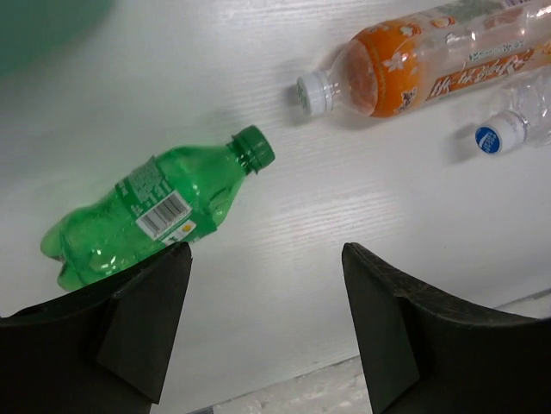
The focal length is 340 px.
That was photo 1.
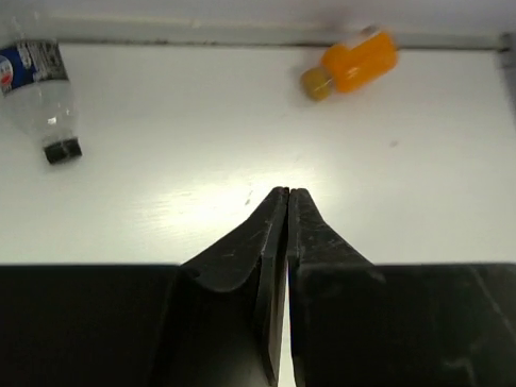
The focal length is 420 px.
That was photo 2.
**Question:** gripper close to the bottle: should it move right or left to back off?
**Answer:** left

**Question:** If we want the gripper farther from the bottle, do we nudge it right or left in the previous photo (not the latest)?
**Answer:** right

